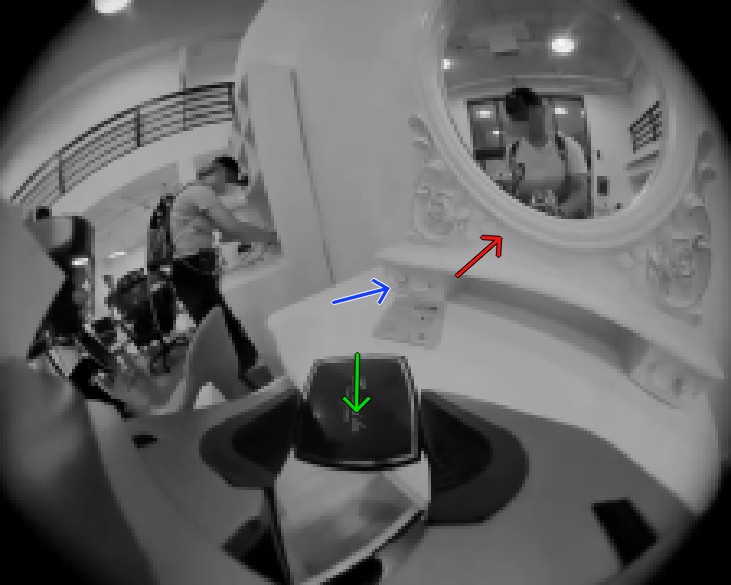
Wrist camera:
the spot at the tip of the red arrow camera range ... 314 mm
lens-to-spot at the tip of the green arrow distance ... 93 mm
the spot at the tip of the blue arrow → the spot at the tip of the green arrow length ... 382 mm
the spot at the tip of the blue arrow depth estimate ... 462 mm
